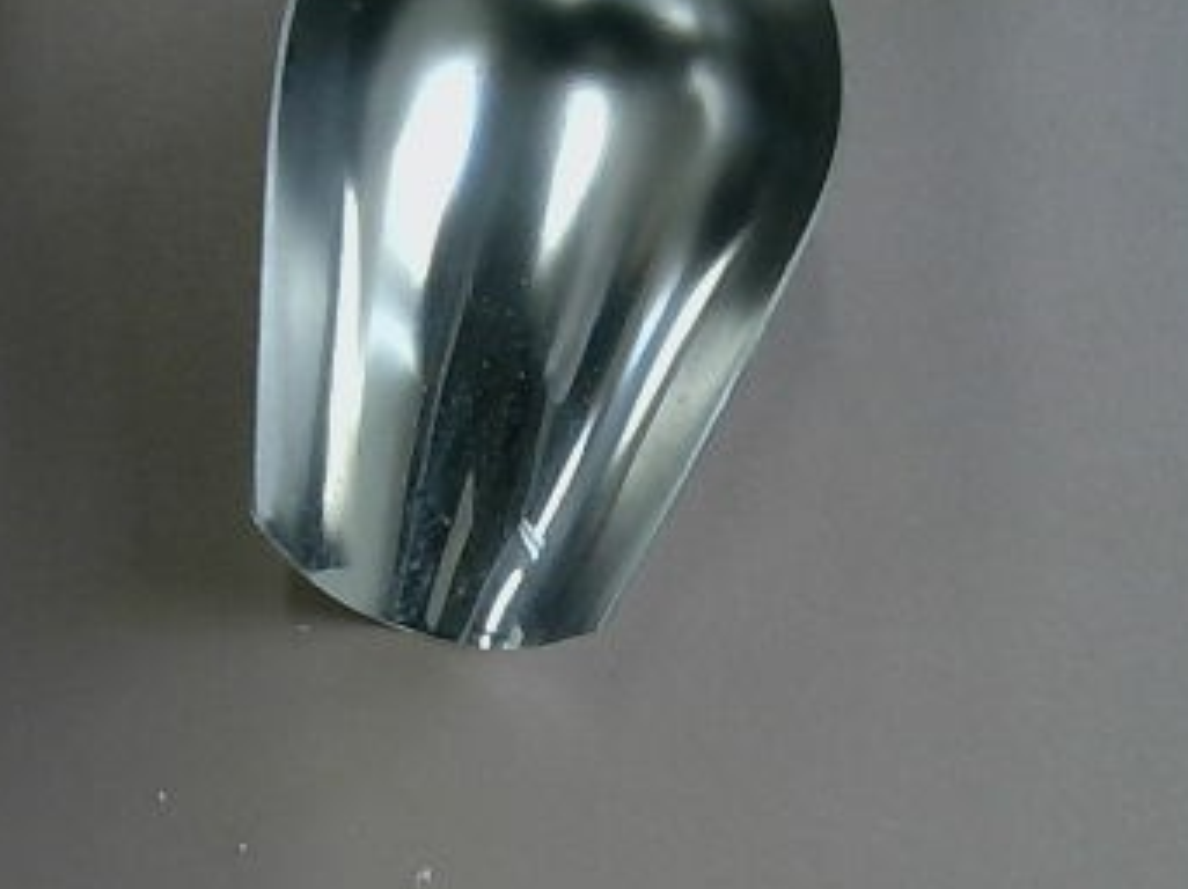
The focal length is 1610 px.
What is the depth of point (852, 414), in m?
0.315
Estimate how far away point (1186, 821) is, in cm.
32.0
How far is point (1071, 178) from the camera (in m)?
0.314
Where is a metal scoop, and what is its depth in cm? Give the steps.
Position in the image: (561, 88)
Endpoints: (270, 224), (793, 259)
Apparent size = √((793 - 270)² + (259 - 224)²) = 524 px
True size ≈ 9.2 cm
Distance from the camera = focal length · true size / apparent size = 1610 · 9.2 / 524 = 28.3 cm
